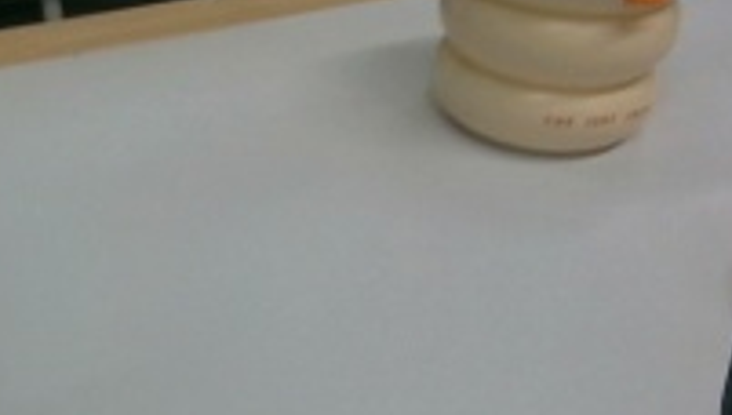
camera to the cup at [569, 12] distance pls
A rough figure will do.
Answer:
around 0.33 meters
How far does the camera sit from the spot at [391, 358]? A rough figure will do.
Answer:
around 0.26 meters
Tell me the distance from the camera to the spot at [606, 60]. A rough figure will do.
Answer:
around 0.34 meters
